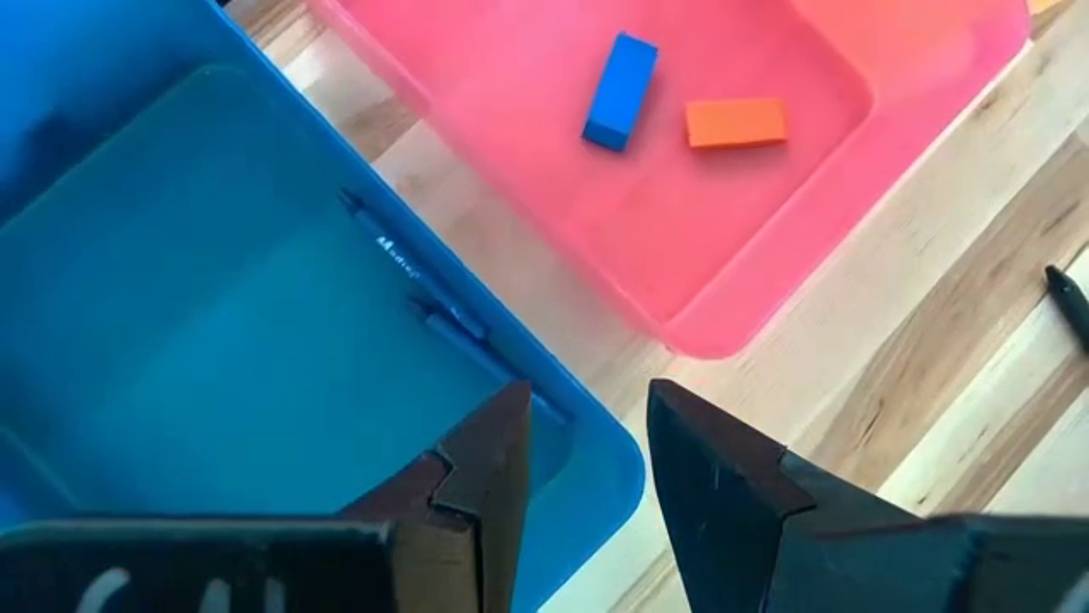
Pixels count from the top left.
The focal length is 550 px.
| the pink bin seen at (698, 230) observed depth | 25.1 centimetres |
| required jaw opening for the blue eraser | 2.0 centimetres |
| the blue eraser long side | 5.0 centimetres |
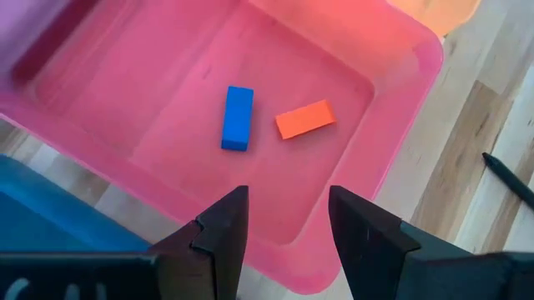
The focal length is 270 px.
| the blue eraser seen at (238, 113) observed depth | 21.0 centimetres |
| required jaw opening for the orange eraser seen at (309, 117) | 2.0 centimetres |
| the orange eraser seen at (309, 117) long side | 4.6 centimetres |
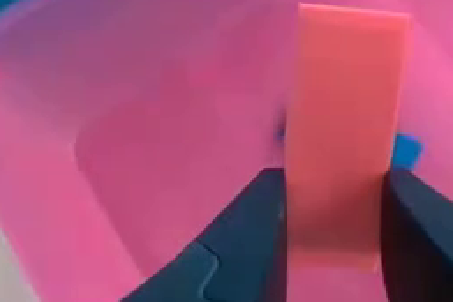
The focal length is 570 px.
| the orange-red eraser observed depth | 9.6 centimetres |
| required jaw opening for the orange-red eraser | 1.8 centimetres |
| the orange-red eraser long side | 4.3 centimetres |
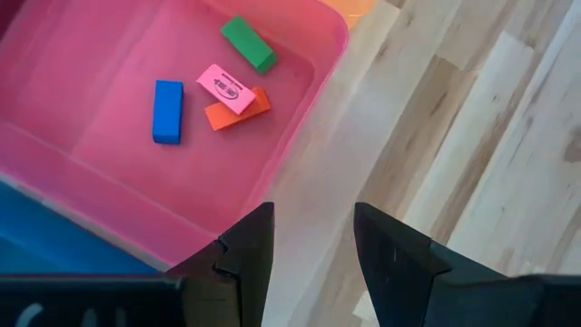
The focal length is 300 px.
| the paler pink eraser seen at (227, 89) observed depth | 22.9 centimetres |
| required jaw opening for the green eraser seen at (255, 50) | 2.0 centimetres |
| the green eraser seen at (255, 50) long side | 4.9 centimetres |
